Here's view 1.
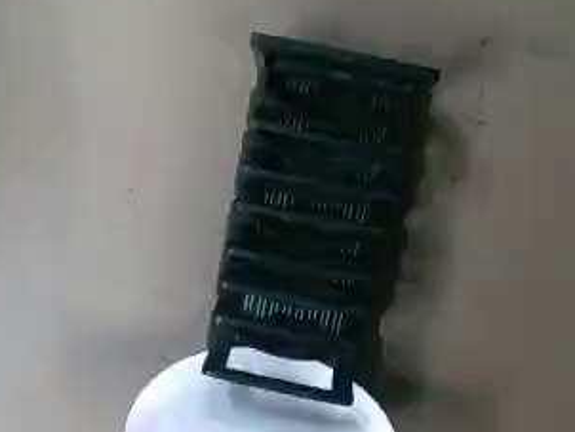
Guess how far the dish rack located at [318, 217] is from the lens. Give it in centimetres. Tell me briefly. Estimated at 51.9 centimeters.
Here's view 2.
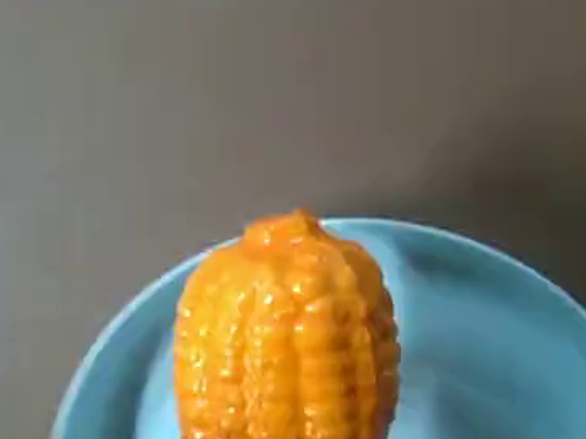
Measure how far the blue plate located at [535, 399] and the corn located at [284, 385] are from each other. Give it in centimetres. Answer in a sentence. It's about 12.7 centimeters.
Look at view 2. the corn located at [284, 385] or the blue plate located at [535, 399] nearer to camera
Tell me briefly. the corn
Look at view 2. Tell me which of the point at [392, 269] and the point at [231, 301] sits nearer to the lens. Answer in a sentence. The point at [231, 301] is closer to the camera.
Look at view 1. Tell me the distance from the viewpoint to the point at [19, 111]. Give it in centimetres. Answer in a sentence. The camera is 56.7 centimeters from the point at [19, 111].
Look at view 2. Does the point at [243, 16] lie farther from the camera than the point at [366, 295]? Yes
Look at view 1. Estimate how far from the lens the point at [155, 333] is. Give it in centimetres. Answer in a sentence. That's 57.6 centimeters.
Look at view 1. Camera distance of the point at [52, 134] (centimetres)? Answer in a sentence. I'd say 56.7 centimeters.
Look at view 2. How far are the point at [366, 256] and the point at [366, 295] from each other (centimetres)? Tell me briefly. Somewhere around 1.0 centimeters.
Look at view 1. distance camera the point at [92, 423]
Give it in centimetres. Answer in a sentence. I'd say 58.5 centimeters.
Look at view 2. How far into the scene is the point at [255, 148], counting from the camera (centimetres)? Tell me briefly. 20.3 centimeters from the camera.
